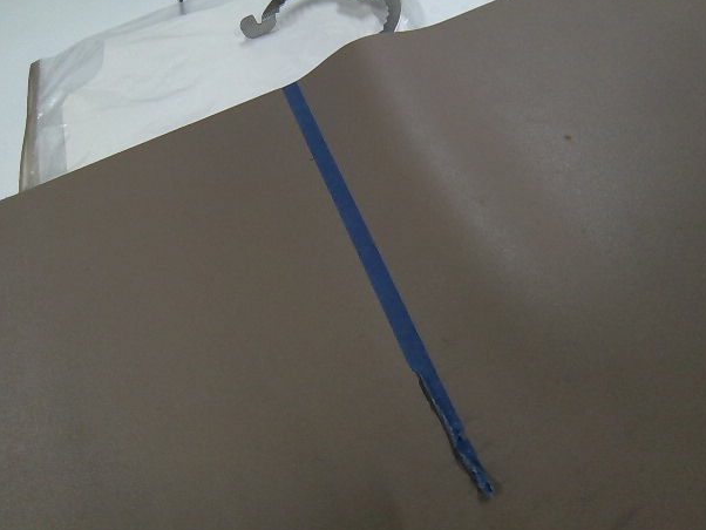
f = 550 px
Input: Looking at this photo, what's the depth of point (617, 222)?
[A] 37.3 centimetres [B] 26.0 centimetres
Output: B
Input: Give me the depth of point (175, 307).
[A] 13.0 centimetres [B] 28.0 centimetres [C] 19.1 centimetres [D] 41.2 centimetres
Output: B
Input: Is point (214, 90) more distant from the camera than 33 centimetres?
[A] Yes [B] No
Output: A
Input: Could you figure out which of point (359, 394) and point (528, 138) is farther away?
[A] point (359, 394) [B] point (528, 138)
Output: B
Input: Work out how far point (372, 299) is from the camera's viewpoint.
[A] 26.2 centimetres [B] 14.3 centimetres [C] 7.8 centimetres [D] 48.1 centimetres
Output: A
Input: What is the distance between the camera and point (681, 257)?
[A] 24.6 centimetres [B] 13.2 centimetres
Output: A
